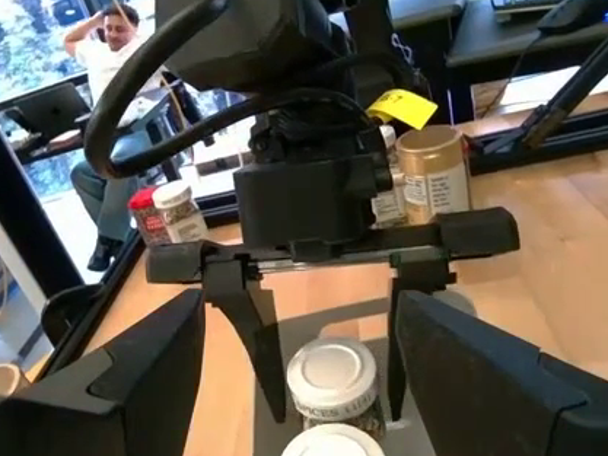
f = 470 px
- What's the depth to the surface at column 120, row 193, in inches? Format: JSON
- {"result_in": 96.1}
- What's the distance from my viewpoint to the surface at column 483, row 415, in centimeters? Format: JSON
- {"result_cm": 7.6}
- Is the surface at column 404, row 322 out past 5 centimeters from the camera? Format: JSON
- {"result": true}
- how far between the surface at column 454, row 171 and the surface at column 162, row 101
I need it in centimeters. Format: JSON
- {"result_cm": 197.1}
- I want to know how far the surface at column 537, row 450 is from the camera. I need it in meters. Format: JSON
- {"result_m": 0.064}
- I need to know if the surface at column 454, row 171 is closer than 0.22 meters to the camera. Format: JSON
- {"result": false}
